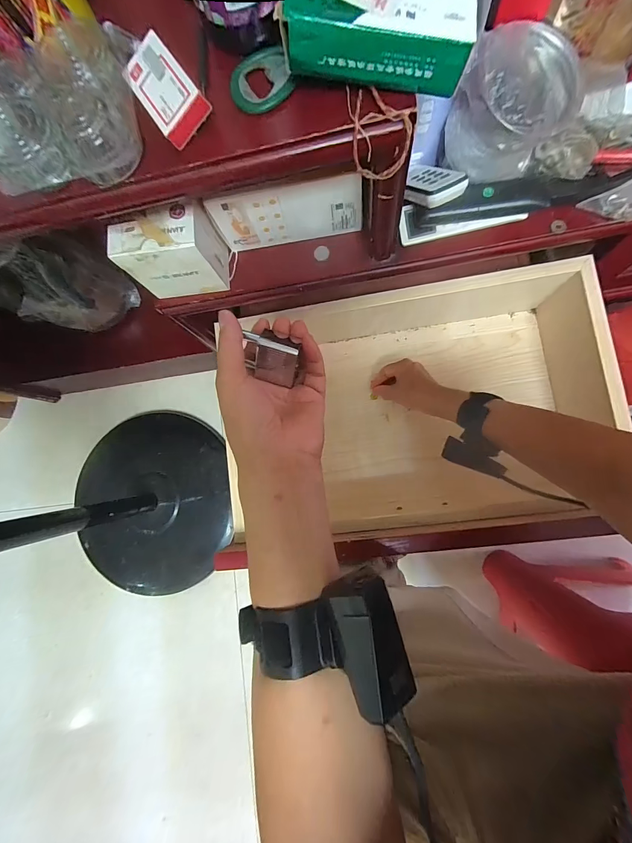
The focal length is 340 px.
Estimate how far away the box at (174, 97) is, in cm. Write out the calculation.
Opposite edges: (134, 53), (196, 133)
Physical span ≈ 7.4 cm
Apparent span = √((196 - 134)² + (133 - 53)²) = 101 px
Distance = focal length · physical span / apparent span = 340 · 7.4 / 101 = 24.9 cm
